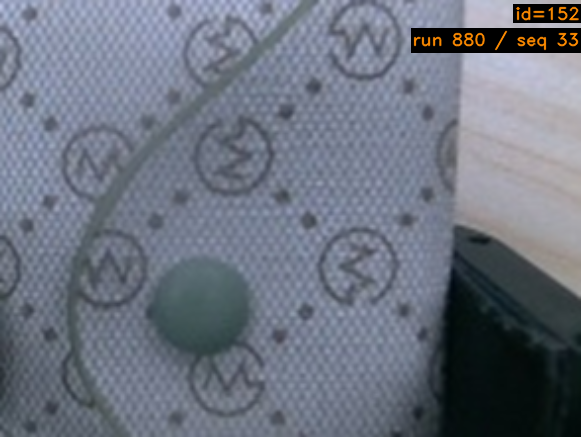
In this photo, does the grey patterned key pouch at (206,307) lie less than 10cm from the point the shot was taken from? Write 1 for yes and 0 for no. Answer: 1
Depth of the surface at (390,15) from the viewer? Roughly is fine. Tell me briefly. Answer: Maybe 8cm.
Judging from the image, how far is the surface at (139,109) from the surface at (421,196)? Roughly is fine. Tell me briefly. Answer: Roughly 3cm in a straight line.
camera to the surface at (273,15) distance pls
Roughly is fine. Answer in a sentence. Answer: It's roughly 8cm from the lens.
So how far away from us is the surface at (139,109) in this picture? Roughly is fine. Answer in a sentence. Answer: I'd say 8cm.
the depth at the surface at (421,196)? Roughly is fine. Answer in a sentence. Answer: The depth is 8cm.
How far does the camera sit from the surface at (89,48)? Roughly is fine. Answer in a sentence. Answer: That's 7cm.
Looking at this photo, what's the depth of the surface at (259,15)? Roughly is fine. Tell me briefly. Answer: Roughly 8cm.
